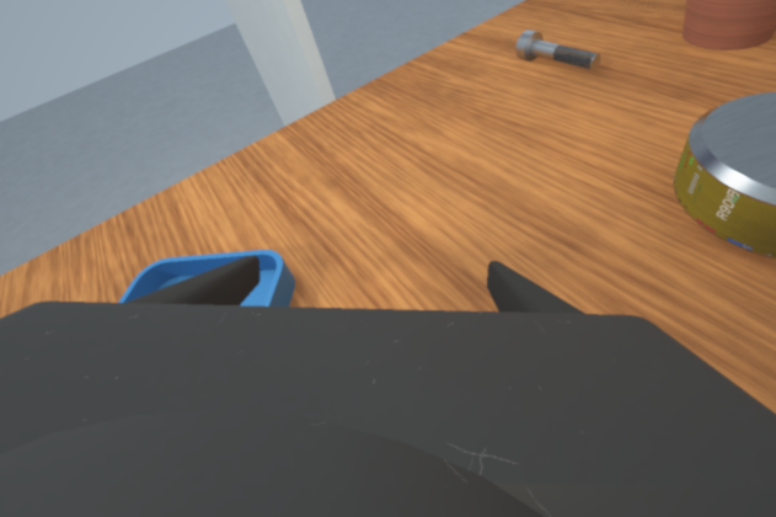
| the bolt offset from the fingertips along pointing direction | 18.3 cm |
| the bolt side relative to gripper (left/right) | right |
| point <754, 12> in-plane end effector correction | 24.4 cm to the right and 13.6 cm up |
| point <183, 234> lateral displacement from the jaws | 13.6 cm to the left |
| jaw tips to point <754, 12> forward along the approach axis | 13.0 cm |
